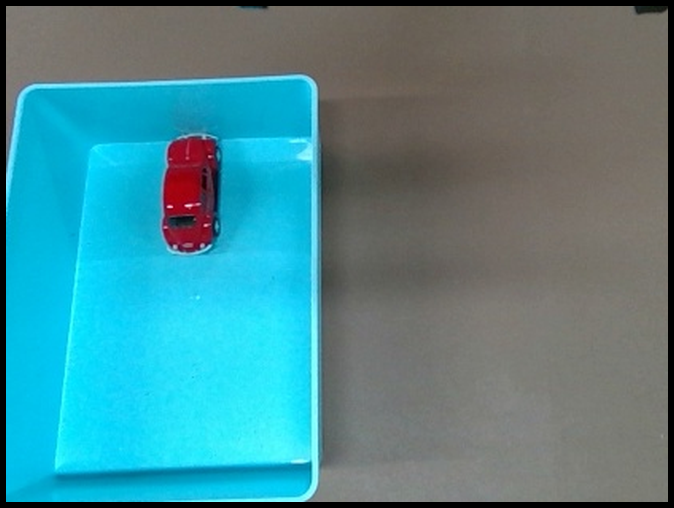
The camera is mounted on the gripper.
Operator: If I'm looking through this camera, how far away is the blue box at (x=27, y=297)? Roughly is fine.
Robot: 52 centimetres.
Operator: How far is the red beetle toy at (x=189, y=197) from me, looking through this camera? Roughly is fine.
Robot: 55 centimetres.
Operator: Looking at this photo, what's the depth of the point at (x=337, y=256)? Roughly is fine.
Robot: 56 centimetres.
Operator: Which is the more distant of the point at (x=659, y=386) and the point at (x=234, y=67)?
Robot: The point at (x=234, y=67).
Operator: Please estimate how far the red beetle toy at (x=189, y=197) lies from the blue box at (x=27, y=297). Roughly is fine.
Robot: 15 centimetres.
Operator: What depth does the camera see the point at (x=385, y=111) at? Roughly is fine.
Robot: 59 centimetres.
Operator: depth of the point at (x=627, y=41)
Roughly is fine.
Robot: 58 centimetres.
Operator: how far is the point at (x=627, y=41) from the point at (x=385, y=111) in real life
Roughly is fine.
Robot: 26 centimetres.
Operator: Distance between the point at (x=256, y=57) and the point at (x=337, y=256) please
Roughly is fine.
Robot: 22 centimetres.
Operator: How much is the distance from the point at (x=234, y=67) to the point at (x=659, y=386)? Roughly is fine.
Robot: 50 centimetres.
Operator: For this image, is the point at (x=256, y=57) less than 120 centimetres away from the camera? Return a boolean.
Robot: True
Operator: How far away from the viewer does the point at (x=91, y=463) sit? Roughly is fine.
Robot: 54 centimetres.
